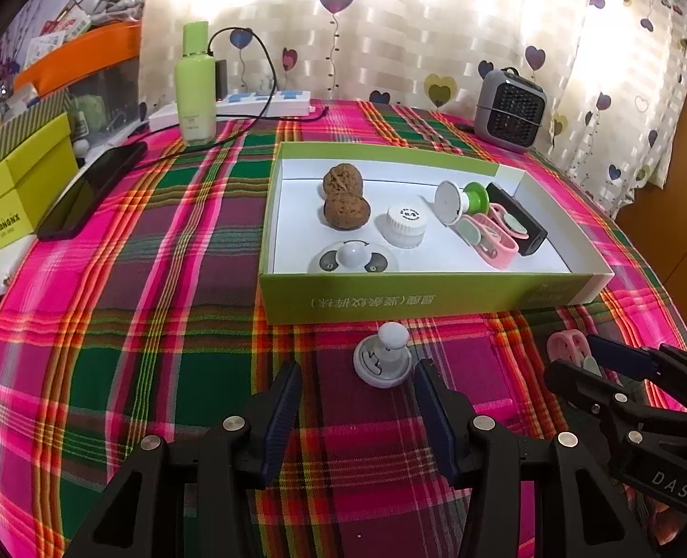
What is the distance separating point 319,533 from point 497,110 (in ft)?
1.664

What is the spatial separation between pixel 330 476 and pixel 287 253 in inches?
4.81

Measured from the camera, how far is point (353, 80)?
1.490ft

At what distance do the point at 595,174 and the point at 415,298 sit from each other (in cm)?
94.9

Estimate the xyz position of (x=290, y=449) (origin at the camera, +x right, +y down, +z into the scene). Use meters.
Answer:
(-0.022, 0.068, 0.101)

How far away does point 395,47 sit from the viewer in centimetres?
41.3

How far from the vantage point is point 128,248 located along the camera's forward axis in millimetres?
169

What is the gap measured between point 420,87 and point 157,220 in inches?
21.53

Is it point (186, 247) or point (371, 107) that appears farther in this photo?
point (371, 107)

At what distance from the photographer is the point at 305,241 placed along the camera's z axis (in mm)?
181

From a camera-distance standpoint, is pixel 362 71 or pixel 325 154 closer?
pixel 325 154

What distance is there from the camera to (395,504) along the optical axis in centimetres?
8.8

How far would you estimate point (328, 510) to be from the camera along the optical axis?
8.5cm

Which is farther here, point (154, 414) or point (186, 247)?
point (186, 247)

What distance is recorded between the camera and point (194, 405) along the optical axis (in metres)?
0.108

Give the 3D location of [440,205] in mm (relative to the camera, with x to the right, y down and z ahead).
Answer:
(73, -56, 208)

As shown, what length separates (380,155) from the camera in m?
0.224

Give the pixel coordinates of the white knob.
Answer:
(383, 361)
